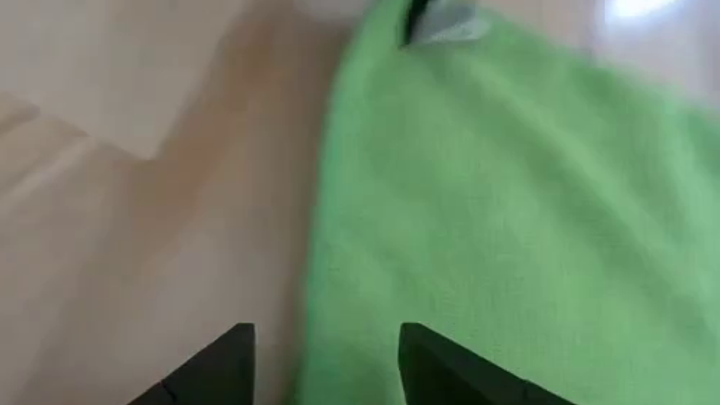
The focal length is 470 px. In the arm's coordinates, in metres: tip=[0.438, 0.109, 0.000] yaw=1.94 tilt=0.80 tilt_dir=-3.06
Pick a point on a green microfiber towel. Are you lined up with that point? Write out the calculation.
Green microfiber towel: at (534, 227)
Going straight down, the gripper lands at: (322, 349)
Gap right in the picture ≈ 0.075 m
Gap up in the picture ≈ 0.045 m
Picture right, in the arm's axes = (cos(yaw), sin(yaw)) = (cos(1.94), sin(1.94)) = (-0.361, 0.933)
Picture up, in the arm's axes = (-sin(yaw), cos(yaw)) = (-0.933, -0.361)
Move = gap right × picture right + gap up × picture up = 0.075 × (-0.361, 0.933) + 0.045 × (-0.933, -0.361) = (-0.069, 0.054) m
New position = tip + move = (0.438, 0.109) + (-0.069, 0.054) = (0.369, 0.163) m
Length of the move = √((-0.069)² + 0.054²) = 0.088 m
Lined up (within 0.02 m)? 0.088 ≥ 0.02, so no
